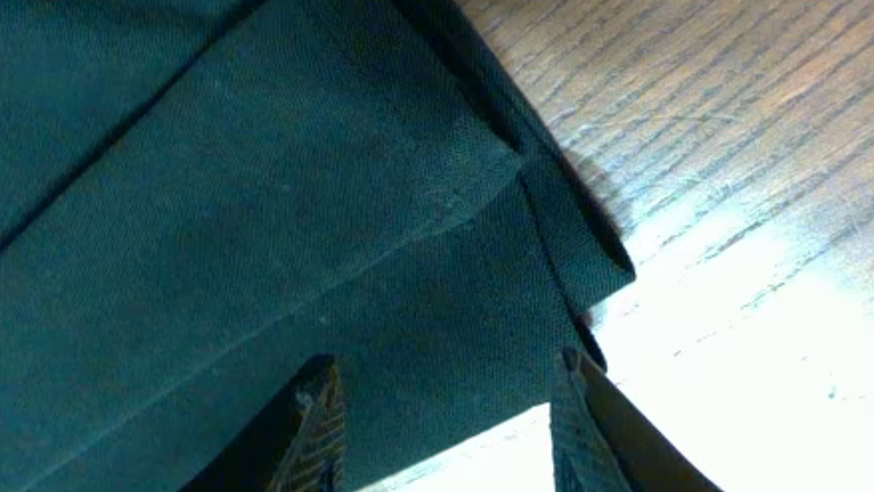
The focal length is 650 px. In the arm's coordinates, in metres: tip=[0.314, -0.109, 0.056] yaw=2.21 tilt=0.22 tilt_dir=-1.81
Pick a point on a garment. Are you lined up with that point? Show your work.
Garment: at (190, 168)
Where the gripper would land: (482, 237)
Gap right in the picture ≈ -0.076 m
Gap up in the picture ≈ 0.014 m
Picture right, in the arm's axes = (cos(yaw), sin(yaw)) = (cos(2.21), sin(2.21)) = (-0.597, 0.803)
Picture up, in the arm's axes = (-sin(yaw), cos(yaw)) = (-0.803, -0.597)
Move = gap right × picture right + gap up × picture up = -0.076 × (-0.597, 0.803) + 0.014 × (-0.803, -0.597) = (0.034, -0.069) m
Goal = tip + move = (0.314, -0.109) + (0.034, -0.069) = (0.348, -0.178) m
Distance to move = √(0.034² + (-0.069)²) = 0.077 m
Lined up (within 0.02 m)? 0.077 ≥ 0.02, so no
